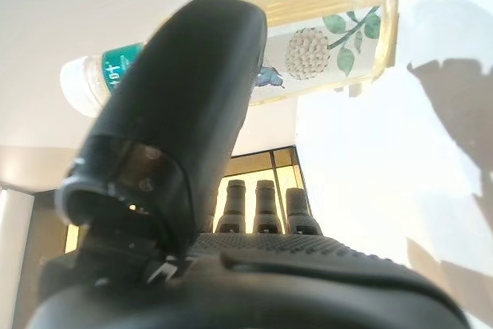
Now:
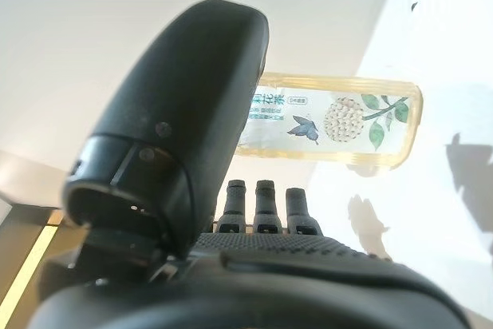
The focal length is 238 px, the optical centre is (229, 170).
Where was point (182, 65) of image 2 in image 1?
on the gripper
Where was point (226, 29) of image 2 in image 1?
on the gripper
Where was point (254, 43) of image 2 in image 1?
moved
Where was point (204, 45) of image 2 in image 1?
on the gripper
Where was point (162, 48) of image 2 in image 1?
on the gripper
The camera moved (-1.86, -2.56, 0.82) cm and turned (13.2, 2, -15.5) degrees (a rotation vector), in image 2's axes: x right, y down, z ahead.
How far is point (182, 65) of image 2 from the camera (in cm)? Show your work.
Same point in image 1: it moves with the camera, so can't triangulate
Depth: about 6.5 cm
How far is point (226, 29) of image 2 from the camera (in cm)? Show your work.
Same point in image 1: it moves with the camera, so can't triangulate
Depth: about 7.6 cm
